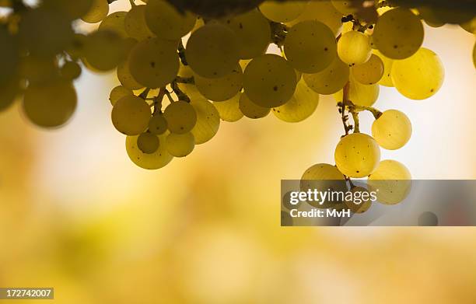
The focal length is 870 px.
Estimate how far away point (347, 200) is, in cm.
31.4
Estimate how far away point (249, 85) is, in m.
0.279
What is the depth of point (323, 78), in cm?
29.7
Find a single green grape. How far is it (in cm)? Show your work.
Pixel: (213, 50)
Endpoints: (195, 72), (229, 29)
Size in the image = √((229 − 195)² + (72 − 29)²) = 55 px
Real size ≈ 1.6 cm
Distance from the camera = focal length × real size ÷ size in the image = 870 × 1.6 ÷ 55 = 25.3 cm
